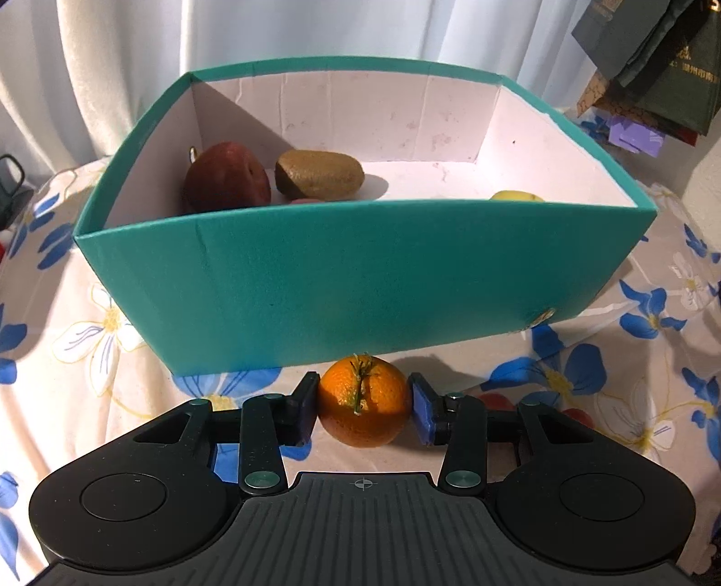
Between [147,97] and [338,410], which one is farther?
[147,97]

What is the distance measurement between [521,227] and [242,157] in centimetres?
17.9

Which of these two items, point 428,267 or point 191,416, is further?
point 428,267

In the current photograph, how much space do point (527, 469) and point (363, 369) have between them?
0.074 meters

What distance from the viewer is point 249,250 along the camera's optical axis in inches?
4.16

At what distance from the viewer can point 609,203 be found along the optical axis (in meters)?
0.176

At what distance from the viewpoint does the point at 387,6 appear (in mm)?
307

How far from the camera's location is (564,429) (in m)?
0.075

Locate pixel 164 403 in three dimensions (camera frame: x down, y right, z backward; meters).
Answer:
(0.060, -0.108, -0.158)

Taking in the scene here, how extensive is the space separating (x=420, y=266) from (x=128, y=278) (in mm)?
111

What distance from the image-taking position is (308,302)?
135 millimetres

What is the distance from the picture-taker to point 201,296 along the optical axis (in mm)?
120

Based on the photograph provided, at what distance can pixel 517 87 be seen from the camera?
0.239m

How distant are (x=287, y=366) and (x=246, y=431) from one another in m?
0.103

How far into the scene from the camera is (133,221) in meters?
0.133

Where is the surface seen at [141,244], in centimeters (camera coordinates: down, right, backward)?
(-1.6, -7.1, -9.4)

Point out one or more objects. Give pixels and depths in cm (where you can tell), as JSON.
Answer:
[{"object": "teal box", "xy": [361, 290], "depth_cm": 13.6}, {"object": "brown kiwi", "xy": [320, 174], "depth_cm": 24.2}, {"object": "orange", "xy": [365, 401], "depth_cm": 11.7}, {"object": "dark red fruit", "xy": [227, 178], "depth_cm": 19.9}, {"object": "yellow fruit", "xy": [516, 196]}]

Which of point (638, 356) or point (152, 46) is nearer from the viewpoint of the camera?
point (638, 356)
